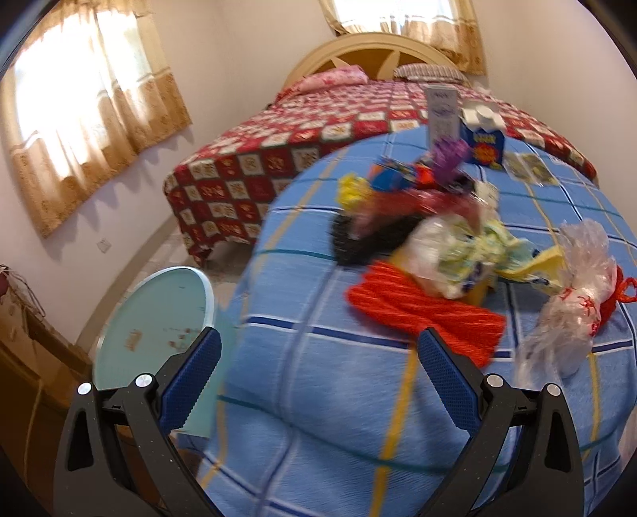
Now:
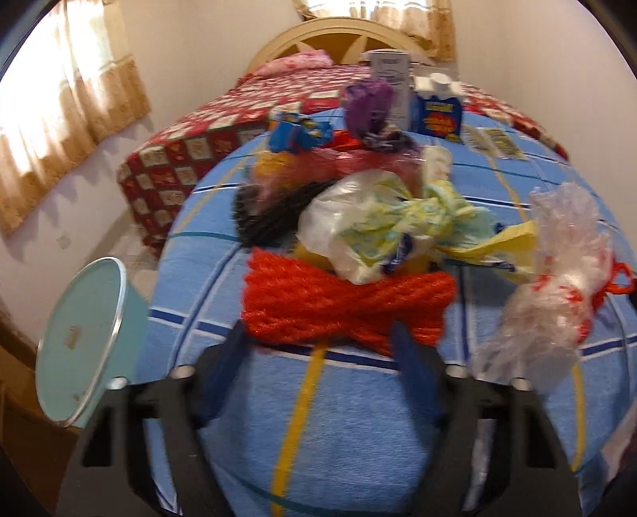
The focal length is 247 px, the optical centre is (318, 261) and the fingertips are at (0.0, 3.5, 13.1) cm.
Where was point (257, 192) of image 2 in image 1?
[356, 220]
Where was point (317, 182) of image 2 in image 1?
[403, 215]
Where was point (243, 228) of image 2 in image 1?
[344, 249]
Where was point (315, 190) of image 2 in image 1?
[402, 223]
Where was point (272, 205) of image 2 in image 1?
[370, 232]
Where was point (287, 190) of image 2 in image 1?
[382, 221]
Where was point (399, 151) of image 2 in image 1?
[466, 194]
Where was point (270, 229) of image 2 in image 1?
[362, 250]
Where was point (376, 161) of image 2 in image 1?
[449, 202]
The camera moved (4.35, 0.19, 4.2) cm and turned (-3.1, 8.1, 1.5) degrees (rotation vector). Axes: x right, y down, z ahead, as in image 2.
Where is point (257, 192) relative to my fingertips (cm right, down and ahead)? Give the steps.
Match in image 1: (356, 220)
Lens distortion: small
Without the rotation = (356, 220) rotated by (3.1, -8.1, -1.5) degrees = (320, 206)
Disparity in x = 320 - 257 = 63 px
Pixels from centre = 320 - 318 = 2 px
Depth = (focal length * move right - pixels from centre * move ahead) / disparity = (247 * 4.35 - 2 * 4.2) / 63 = (1074.45 - 8.4) / 63 = 1066.05 / 63 = 16.9 cm
Right of the camera ≈ -4.4 cm
Down from the camera ≈ -5.0 cm
From the fingertips = (right, down, depth) - fingertips = (-4.4, -5.0, 16.9) - (0.0, 3.5, 13.1) = (-4.4, -8.5, 3.8) cm
Is that point where the fingertips would close? no
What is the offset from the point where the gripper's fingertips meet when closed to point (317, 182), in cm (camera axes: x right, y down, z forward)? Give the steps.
Match in image 1: (403, 215)
Lens distortion: too large to triangulate
Estimated depth ≈ 15.5 cm
Right of the camera ≈ -0.1 cm
Down from the camera ≈ -5.2 cm
From the fingertips = (right, down, depth) - fingertips = (-0.1, -5.2, 15.5) - (0.0, 3.5, 13.1) = (-0.1, -8.7, 2.4) cm
Is that point where the fingertips would close? no
